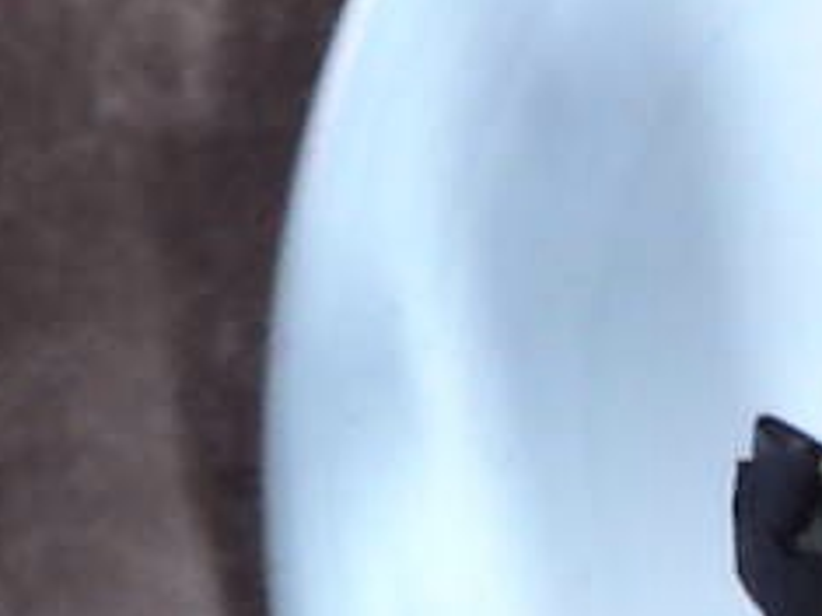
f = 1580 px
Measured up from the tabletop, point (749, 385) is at 0.000 metres.
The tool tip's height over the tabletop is 0.027 metres.
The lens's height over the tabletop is 0.157 metres.
